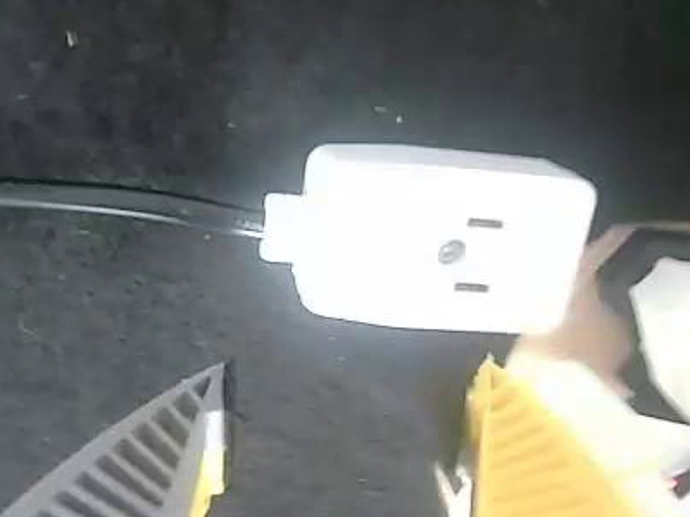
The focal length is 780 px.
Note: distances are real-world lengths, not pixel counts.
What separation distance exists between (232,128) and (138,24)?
24 mm

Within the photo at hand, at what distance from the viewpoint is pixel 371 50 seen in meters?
0.144

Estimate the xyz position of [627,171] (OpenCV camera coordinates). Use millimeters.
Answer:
(56, -17, 159)

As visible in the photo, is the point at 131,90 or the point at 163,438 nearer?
the point at 163,438

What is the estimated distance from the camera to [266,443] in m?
0.177

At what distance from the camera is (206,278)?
15.8 cm

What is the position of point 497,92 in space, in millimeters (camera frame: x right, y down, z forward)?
(28, -31, 149)

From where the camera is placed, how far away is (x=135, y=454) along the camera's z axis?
10.2cm

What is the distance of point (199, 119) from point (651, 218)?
93 mm

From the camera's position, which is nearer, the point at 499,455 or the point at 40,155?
the point at 499,455

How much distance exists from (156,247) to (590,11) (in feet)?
0.303

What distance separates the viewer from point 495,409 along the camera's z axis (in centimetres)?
11.5

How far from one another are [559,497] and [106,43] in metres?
0.105

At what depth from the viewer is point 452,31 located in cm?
14.4

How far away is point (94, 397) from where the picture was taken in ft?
0.546

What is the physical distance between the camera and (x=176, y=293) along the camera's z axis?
159 mm

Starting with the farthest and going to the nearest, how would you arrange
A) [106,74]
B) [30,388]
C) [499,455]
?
1. [30,388]
2. [106,74]
3. [499,455]

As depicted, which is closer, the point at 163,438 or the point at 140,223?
the point at 163,438

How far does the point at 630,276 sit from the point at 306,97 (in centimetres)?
7.7

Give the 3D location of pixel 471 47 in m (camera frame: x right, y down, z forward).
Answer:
(0.023, -0.038, 0.146)

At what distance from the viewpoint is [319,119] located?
148 mm

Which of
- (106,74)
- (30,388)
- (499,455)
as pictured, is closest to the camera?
(499,455)

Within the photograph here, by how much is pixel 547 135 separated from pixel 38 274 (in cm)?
10.4
